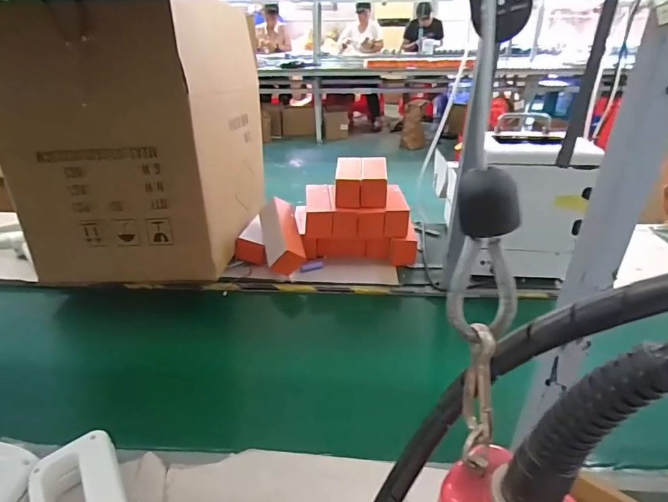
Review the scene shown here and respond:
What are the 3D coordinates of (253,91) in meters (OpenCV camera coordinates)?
(-0.231, -0.453, 1.284)

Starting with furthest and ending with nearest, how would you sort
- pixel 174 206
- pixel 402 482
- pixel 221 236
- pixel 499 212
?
pixel 221 236 > pixel 174 206 > pixel 402 482 > pixel 499 212

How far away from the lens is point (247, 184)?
116.6 cm

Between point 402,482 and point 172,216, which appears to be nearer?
point 402,482

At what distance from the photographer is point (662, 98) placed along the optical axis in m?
0.336

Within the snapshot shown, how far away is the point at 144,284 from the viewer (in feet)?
3.270

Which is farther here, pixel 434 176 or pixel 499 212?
pixel 434 176

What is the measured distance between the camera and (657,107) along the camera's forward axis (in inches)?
13.35

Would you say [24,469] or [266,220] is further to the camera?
[266,220]

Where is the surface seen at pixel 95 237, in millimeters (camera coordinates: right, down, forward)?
(-479, -27, 880)

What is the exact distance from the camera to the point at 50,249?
93.7 centimetres

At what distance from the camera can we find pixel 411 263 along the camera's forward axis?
1.026 m

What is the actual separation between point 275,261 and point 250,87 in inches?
22.45

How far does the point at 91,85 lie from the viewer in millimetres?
853

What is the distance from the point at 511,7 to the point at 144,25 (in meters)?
0.779

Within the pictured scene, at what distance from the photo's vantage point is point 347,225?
3.299 feet

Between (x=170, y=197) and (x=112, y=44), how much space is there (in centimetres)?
31.1

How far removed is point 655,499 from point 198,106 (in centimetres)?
88.8

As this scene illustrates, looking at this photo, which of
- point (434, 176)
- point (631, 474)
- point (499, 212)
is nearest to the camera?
point (499, 212)

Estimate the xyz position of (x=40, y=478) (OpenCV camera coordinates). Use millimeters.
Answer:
(-337, 261, 491)

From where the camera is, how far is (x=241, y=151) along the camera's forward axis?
1097mm

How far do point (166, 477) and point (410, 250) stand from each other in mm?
682

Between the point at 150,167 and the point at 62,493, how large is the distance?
1.809 ft
